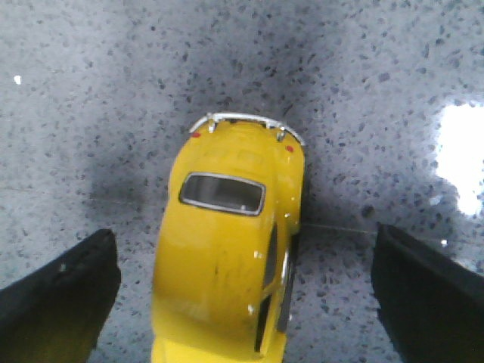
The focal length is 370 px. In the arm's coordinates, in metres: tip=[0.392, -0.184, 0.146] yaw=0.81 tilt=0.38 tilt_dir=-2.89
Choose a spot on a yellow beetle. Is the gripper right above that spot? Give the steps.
Yellow beetle: at (227, 257)
Where the gripper would land: (241, 272)
Offset right in the picture ≈ 0.000 m
Offset up in the picture ≈ 0.011 m
Picture right, in the arm's axes = (cos(yaw), sin(yaw)) = (cos(0.81), sin(0.81)) = (0.689, 0.724)
Picture up, in the arm's axes = (-sin(yaw), cos(yaw)) = (-0.724, 0.689)
Move = offset right × picture right + offset up × picture up = 0.000 × (0.689, 0.724) + 0.011 × (-0.724, 0.689) = (-0.008, 0.008) m
New position = tip + move = (0.392, -0.184) + (-0.008, 0.008) = (0.384, -0.176) m
Length of the move = √((-0.008)² + 0.008²) = 0.011 m
Lined up (within 0.02 m)? 0.011 < 0.02, so yes
